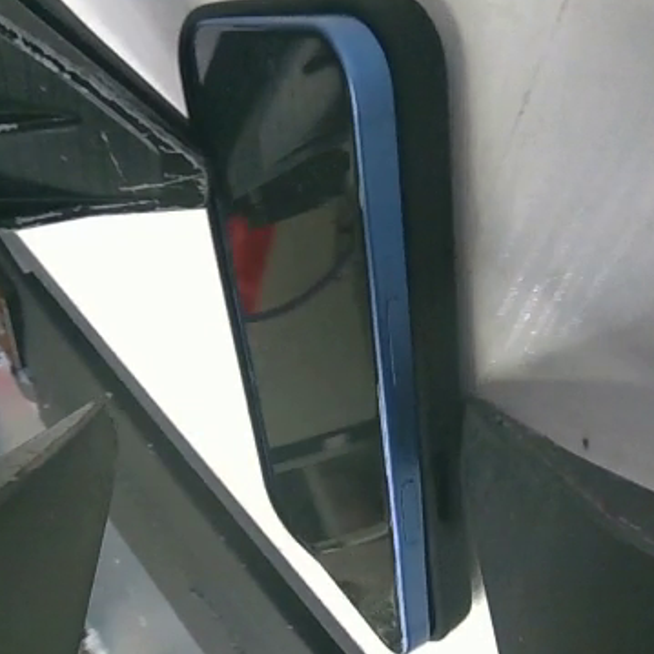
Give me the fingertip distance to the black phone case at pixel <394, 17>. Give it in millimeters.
79 millimeters away.
